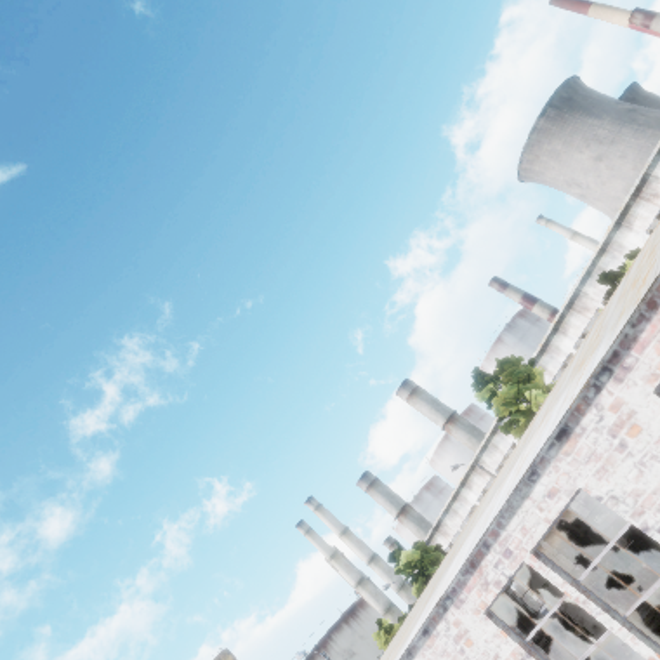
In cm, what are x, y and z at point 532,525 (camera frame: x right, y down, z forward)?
(342, 327, 983)

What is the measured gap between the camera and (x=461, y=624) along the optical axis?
11564 mm

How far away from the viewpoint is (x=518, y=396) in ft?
87.8

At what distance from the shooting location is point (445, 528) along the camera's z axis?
56.1m

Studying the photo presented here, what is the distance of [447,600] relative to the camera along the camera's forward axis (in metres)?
11.6

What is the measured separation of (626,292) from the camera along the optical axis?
1025 cm

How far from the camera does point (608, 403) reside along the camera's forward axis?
8.38 metres

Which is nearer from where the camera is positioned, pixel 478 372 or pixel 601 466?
pixel 601 466

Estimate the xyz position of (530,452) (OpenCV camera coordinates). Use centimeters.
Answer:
(364, 218, 1046)

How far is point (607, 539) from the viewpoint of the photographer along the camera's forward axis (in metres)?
22.6

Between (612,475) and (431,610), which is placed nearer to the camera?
(612,475)

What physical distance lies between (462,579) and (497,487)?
3221 mm

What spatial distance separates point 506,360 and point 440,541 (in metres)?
34.8

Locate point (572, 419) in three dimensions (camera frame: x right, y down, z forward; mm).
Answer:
(3697, 1331, 8799)

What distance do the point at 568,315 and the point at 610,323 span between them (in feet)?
115

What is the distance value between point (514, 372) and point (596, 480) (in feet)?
63.3

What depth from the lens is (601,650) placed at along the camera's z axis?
21.2 m

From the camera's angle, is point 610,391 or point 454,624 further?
point 454,624

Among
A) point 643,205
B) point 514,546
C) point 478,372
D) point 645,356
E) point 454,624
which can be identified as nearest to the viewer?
point 645,356

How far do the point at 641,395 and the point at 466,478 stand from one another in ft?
154

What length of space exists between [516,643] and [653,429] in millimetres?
5262

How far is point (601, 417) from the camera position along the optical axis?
8.51 meters

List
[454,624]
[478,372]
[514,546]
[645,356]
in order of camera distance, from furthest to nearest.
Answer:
[478,372] > [454,624] > [514,546] > [645,356]
